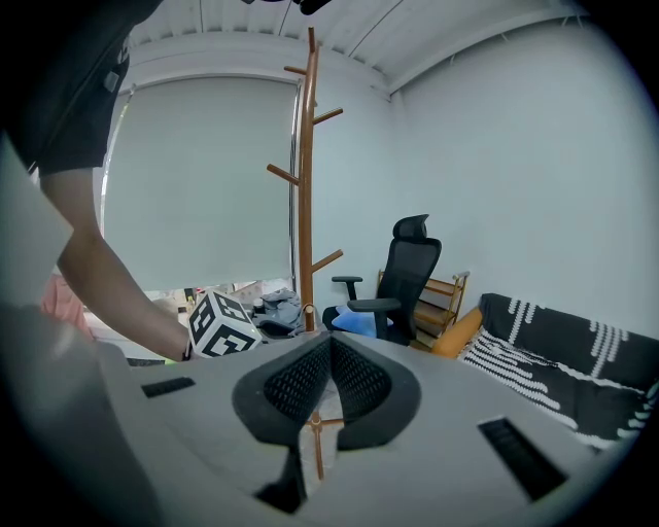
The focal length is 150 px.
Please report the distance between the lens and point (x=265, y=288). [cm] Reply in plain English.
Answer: Relative to the camera, point (x=265, y=288) sits at a depth of 134.0 cm.
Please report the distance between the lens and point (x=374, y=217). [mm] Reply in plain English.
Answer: The distance from the camera to point (x=374, y=217) is 1431 mm.
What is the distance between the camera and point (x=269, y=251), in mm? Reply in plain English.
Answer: The z-distance from the camera to point (x=269, y=251) is 1310 mm.
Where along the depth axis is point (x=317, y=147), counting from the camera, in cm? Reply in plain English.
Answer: Point (x=317, y=147) is at a depth of 109.6 cm.
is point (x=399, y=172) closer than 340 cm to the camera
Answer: yes
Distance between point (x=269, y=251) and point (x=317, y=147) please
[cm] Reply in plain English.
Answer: Measured in 3D, the distance from point (x=269, y=251) to point (x=317, y=147) is 96.4 cm.
